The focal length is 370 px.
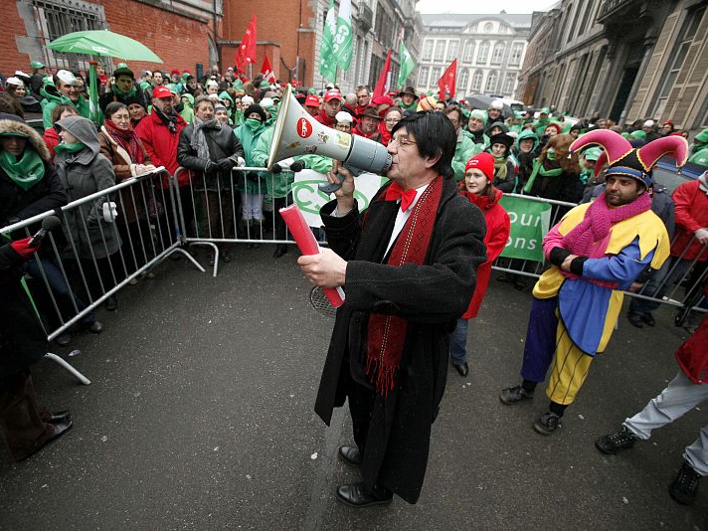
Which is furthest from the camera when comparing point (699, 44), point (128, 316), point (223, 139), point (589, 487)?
point (699, 44)

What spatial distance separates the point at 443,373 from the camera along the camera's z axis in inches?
69.8

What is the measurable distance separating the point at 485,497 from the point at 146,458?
217 cm

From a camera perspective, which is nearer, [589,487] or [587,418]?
[589,487]

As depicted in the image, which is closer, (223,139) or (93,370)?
(93,370)

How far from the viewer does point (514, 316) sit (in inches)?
175

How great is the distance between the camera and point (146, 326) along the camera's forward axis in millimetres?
3552

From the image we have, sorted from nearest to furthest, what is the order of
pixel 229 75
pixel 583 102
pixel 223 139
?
pixel 223 139
pixel 229 75
pixel 583 102

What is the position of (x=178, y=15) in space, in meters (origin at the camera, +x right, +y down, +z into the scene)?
(-7.62, -10.85, 15.75)

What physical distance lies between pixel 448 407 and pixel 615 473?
1.16 metres

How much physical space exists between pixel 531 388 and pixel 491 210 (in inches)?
59.8

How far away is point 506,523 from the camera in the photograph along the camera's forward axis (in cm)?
220

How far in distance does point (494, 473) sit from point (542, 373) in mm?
908

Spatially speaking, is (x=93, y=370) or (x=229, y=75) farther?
(x=229, y=75)

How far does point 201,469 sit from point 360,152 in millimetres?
2165

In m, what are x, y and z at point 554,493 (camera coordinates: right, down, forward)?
(1.30, 1.48, 2.42)

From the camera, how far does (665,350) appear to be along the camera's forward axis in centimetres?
413

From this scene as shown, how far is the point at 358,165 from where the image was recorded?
158 cm

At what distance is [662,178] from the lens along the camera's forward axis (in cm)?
697

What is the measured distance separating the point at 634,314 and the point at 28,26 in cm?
1511

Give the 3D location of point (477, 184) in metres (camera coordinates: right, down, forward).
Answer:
(0.97, -0.64, 2.93)

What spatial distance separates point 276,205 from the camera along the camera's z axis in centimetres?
529

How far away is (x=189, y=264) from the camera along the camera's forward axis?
4.78 metres
